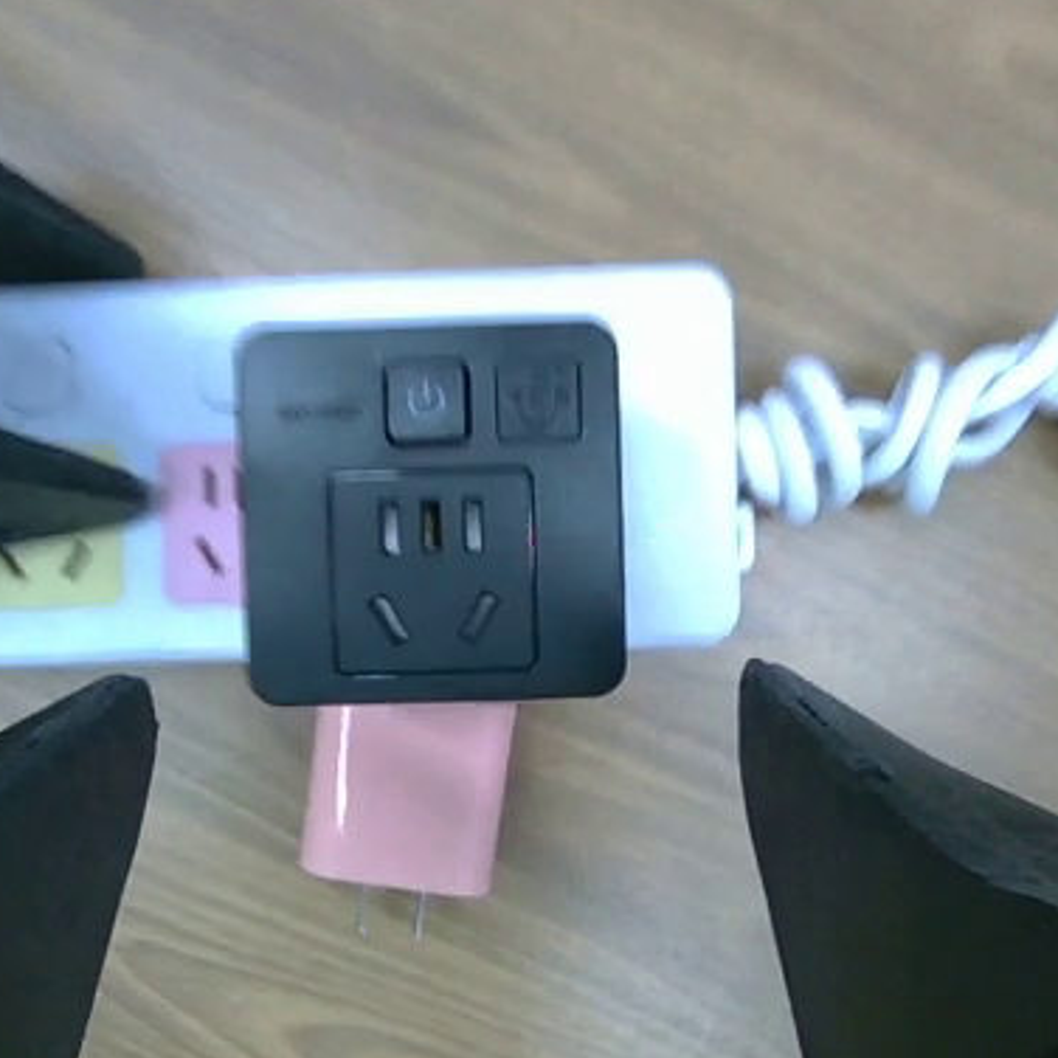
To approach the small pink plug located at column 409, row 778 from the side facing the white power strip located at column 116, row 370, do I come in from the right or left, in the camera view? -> left
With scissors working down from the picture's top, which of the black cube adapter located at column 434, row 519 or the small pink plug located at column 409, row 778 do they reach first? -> the black cube adapter
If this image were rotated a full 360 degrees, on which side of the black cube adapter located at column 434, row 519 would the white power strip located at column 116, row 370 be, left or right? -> left
